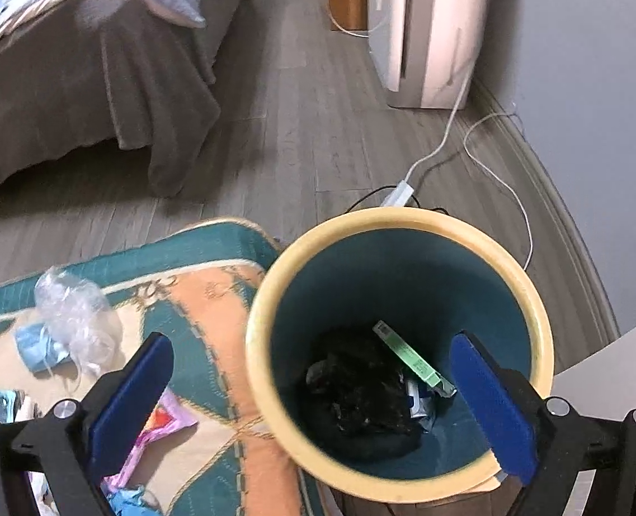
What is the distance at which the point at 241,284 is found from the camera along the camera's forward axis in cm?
32.3

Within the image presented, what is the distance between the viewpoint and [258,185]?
72.7cm

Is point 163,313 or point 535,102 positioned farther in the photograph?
point 535,102

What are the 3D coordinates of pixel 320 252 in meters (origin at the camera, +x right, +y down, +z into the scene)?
(0.003, -0.005, 0.311)

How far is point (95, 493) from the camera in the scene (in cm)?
4.1

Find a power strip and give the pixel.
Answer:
(400, 196)

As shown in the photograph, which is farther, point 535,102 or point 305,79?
point 305,79

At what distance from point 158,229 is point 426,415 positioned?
615 millimetres

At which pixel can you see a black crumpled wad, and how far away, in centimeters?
[361, 391], 39.9 centimeters

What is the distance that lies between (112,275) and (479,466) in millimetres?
384

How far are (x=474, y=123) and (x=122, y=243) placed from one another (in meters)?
0.940

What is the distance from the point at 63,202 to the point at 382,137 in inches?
34.27

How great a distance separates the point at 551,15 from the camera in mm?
442

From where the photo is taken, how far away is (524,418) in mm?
64

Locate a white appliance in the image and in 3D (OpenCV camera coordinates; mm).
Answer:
[428,6], at (263, -585, 614)

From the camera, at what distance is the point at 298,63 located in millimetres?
1053

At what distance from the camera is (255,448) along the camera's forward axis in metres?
0.236

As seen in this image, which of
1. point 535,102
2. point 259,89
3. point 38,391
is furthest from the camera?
point 259,89

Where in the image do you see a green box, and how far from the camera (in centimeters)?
(414, 361), 38.6 centimeters

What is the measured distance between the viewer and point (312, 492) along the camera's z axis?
0.237 metres

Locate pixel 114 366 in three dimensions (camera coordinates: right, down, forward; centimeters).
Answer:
(-19.6, 10.8, 27.9)
